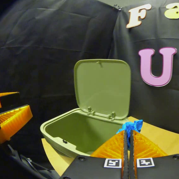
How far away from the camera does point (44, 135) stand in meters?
0.227

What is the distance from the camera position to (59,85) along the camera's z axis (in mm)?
1038

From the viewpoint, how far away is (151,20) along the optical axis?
0.622m

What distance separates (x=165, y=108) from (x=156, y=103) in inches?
3.43

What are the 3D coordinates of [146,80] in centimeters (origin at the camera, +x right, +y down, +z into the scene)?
(44.8, -8.8, 74.3)

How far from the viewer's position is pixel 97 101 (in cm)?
36.7

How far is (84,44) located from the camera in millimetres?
1012

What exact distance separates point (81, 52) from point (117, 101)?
34.14 inches

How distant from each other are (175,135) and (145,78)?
22.45 inches

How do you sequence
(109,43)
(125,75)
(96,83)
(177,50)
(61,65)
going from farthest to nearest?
1. (109,43)
2. (61,65)
3. (177,50)
4. (96,83)
5. (125,75)

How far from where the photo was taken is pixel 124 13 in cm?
92.3

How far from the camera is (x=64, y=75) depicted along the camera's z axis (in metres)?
1.023

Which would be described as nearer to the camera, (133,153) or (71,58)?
(133,153)

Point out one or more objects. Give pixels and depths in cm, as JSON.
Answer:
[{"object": "crumpled paper", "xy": [130, 125], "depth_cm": 14.4}]

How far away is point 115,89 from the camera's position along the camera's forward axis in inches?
12.35

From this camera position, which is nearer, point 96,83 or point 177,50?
point 96,83

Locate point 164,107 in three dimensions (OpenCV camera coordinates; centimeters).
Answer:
(53.3, 15.5, 59.8)

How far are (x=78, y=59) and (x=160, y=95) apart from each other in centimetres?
85.5
